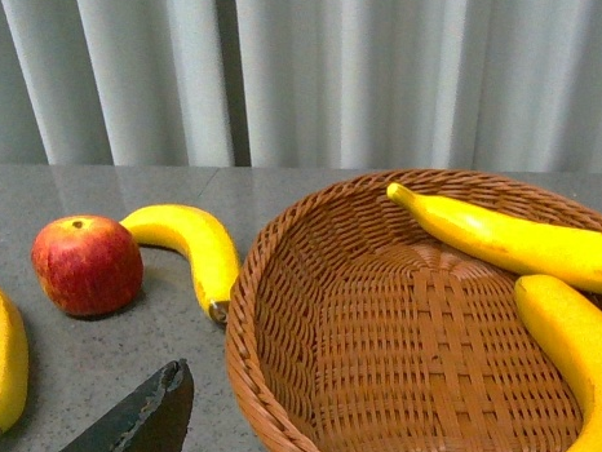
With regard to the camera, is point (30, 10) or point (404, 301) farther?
point (30, 10)

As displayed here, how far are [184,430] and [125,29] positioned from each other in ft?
2.018

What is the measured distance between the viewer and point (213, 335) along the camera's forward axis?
358mm

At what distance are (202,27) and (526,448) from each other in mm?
537

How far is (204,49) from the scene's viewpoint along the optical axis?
24.03 inches

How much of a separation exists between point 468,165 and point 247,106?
0.292 metres

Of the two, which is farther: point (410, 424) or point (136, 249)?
point (136, 249)

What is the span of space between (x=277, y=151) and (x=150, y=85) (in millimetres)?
174

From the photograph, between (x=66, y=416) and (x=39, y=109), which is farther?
(x=39, y=109)

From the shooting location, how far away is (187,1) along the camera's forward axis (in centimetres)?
59.2

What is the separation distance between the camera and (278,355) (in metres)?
0.286

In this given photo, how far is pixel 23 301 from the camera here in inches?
15.94

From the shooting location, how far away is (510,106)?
0.629 metres

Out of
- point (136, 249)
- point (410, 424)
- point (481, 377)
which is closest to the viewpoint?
point (410, 424)

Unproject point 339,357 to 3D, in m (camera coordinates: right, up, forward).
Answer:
(0.024, -0.081, 0.314)

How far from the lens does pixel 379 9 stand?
1.921 feet

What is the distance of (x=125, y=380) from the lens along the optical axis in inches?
12.71

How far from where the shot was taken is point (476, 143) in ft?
2.162

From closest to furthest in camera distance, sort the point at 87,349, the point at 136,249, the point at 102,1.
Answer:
the point at 87,349 < the point at 136,249 < the point at 102,1

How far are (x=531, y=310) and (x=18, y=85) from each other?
25.60 inches

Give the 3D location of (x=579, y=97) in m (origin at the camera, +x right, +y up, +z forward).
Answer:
(0.337, 0.156, 0.604)

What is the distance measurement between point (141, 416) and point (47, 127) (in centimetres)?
66.7

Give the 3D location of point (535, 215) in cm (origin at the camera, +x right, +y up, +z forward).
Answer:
(18.3, 0.9, 38.7)
